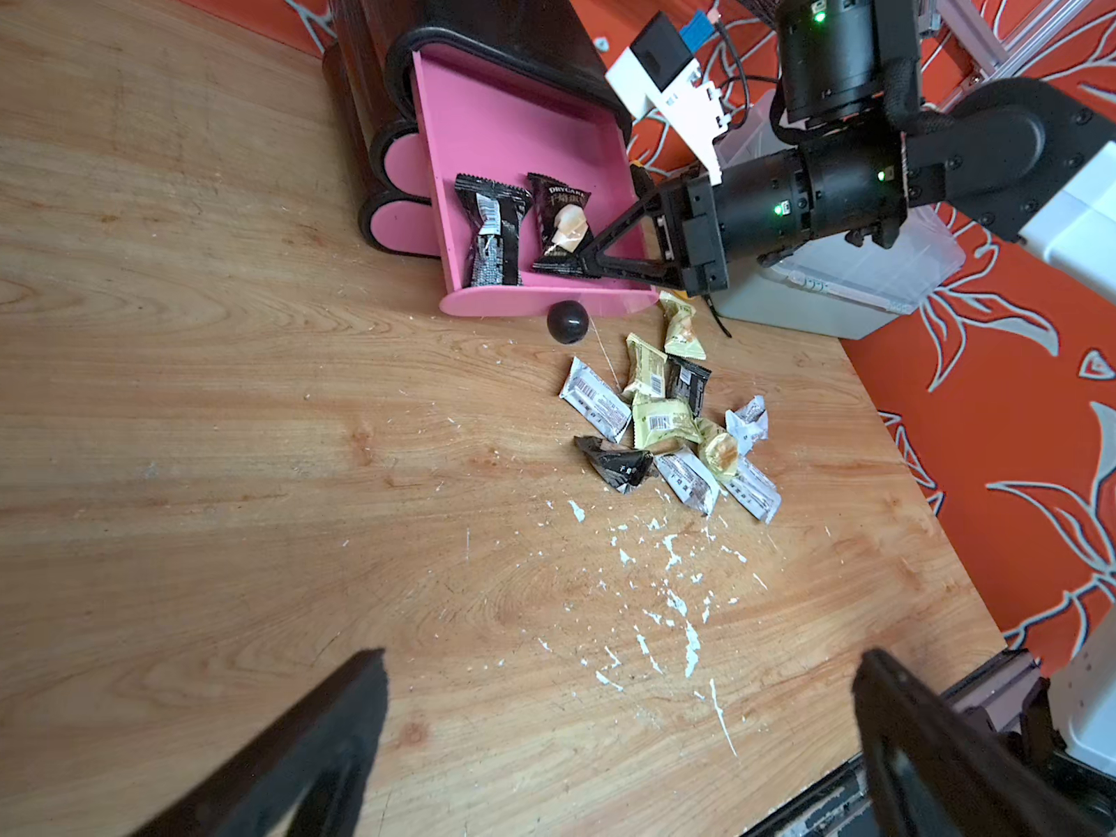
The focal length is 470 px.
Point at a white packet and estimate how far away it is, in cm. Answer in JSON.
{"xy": [591, 396], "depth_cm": 43.4}
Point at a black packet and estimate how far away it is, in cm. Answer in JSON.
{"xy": [498, 204], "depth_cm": 30.8}
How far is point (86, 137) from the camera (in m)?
0.317
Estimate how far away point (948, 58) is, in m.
0.694
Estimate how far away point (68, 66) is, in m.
0.335
